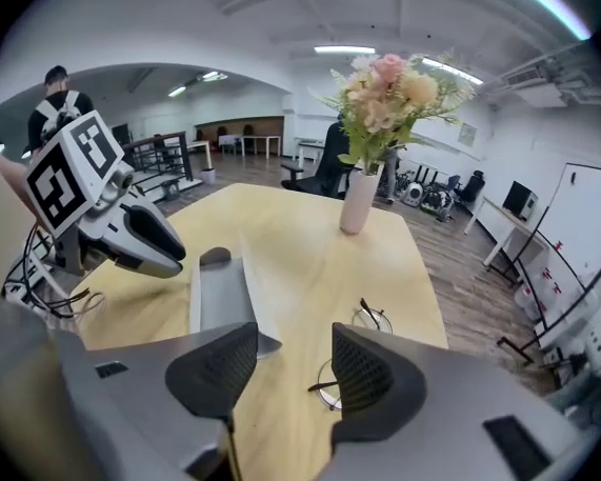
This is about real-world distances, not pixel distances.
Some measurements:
Please estimate how far pixel (291, 361) lies from pixel (426, 244). 92 in.
Depth-wise, pixel (426, 244) or pixel (285, 316): which comes first? Pixel (285, 316).
Distance between pixel (285, 316) and pixel (217, 231) please 10 in.
In terms of distance from the camera, by what margin does pixel (323, 105) exceed pixel (217, 231)? 143 in.
